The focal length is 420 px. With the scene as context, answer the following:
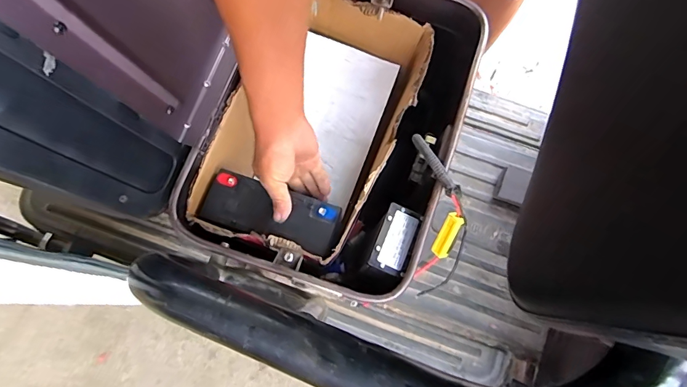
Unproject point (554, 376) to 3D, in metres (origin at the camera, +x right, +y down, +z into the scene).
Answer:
(0.299, 0.259, 0.593)

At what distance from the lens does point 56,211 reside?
762 mm

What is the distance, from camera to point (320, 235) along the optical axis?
0.529 m

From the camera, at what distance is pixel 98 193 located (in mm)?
413

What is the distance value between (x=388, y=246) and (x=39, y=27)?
1.247 feet

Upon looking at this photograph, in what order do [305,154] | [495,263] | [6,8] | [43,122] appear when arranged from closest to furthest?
1. [6,8]
2. [43,122]
3. [305,154]
4. [495,263]

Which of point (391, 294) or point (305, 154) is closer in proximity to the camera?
point (391, 294)

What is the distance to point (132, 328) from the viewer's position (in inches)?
35.29

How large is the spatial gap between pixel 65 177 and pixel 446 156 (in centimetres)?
38.9

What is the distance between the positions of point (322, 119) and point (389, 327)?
0.374 metres

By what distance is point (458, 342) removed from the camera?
72.1 centimetres

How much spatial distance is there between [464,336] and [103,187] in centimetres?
60.1

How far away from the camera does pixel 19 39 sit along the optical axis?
32.1cm

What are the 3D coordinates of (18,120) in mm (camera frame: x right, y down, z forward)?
(-258, -58, 332)

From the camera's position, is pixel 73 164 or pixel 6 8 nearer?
pixel 6 8

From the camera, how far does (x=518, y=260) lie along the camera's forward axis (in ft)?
0.777

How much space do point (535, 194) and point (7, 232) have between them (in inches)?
33.83

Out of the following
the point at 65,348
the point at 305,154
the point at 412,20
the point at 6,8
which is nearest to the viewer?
the point at 6,8

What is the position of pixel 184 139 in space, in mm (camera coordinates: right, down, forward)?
(-186, -63, 488)

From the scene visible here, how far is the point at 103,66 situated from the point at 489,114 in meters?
0.665

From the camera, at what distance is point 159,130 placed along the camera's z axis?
456 mm

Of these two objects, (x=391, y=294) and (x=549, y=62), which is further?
(x=549, y=62)

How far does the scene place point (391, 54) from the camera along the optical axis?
652 millimetres
